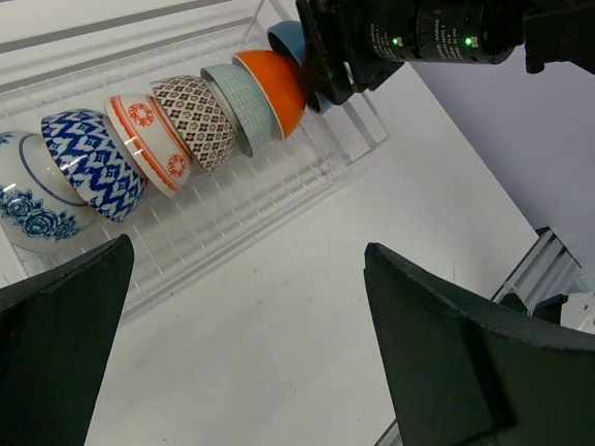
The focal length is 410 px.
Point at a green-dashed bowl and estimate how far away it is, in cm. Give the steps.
Position in the image: (240, 98)
Edge pixels: (221, 65), (263, 143)
Apparent span = √((263 - 221)² + (143 - 65)²) = 89 px
Real span ≈ 9.3 cm
Distance = focal length · real span / apparent span = 410 · 9.3 / 89 = 42.8 cm
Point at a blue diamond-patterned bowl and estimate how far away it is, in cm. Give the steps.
Position in the image: (87, 151)
Edge pixels: (63, 112), (128, 214)
Apparent span = √((128 - 63)² + (214 - 112)²) = 121 px
Real span ≈ 10.3 cm
Distance = focal length · real span / apparent span = 410 · 10.3 / 121 = 34.9 cm
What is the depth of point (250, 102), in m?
0.41
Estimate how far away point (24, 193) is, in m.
0.31
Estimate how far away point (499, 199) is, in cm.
72.2
